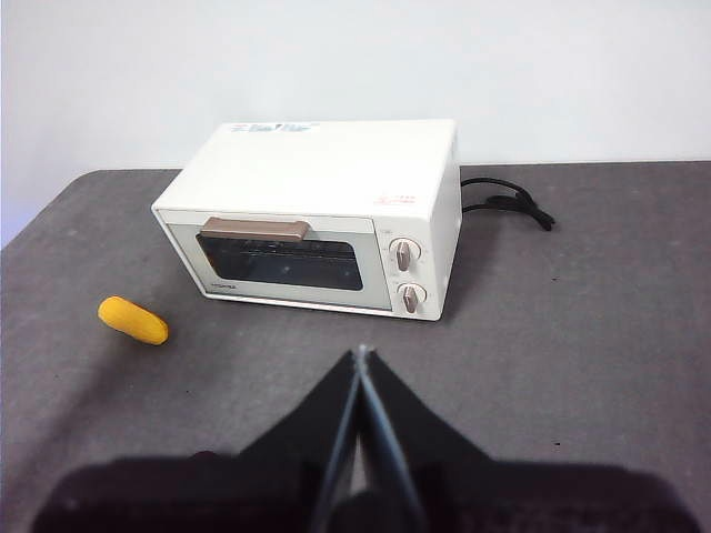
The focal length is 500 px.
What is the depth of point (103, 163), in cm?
114.8
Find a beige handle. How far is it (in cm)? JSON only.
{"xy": [292, 232], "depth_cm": 57.6}
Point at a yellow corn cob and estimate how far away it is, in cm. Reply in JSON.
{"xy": [119, 313], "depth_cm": 74.1}
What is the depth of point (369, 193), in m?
0.578
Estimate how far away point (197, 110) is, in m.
0.989
